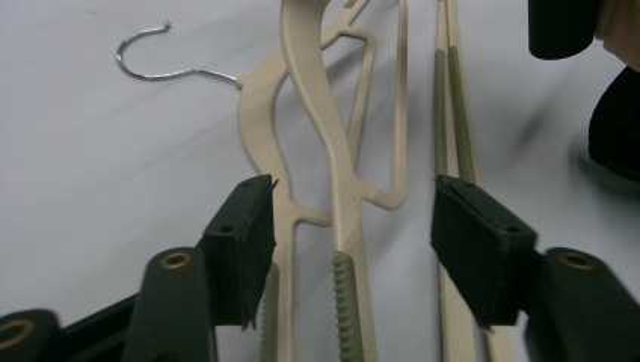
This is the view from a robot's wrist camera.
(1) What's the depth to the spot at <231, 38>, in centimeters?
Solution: I'd estimate 21.2 centimeters.
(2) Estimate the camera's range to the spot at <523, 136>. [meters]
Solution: Its depth is about 0.193 meters.
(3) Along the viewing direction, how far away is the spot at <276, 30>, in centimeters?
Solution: Its depth is about 22.3 centimeters.
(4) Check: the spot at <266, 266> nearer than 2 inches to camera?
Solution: no
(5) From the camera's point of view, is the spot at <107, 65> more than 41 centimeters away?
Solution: no
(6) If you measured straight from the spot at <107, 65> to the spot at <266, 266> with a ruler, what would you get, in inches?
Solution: Looks like 6.7 inches.
